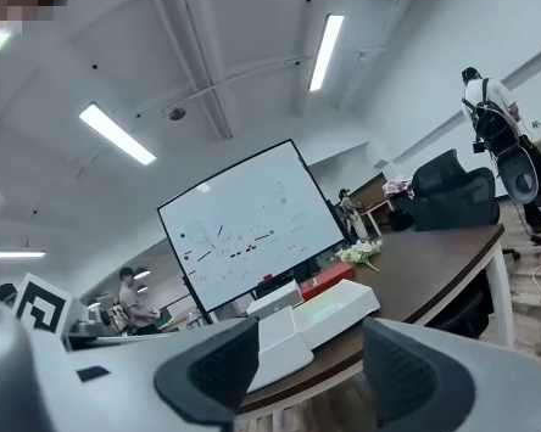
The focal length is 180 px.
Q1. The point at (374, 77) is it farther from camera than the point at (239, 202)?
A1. yep

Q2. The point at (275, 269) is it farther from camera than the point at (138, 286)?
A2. nope

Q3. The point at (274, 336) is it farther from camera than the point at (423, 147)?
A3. nope

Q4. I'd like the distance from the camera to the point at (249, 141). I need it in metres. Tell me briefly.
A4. 3.6 m, roughly.

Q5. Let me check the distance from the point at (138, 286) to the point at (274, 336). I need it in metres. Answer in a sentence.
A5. They're about 4.8 m apart.

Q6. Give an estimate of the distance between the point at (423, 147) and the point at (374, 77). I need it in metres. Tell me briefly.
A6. Around 1.6 m, point to point.

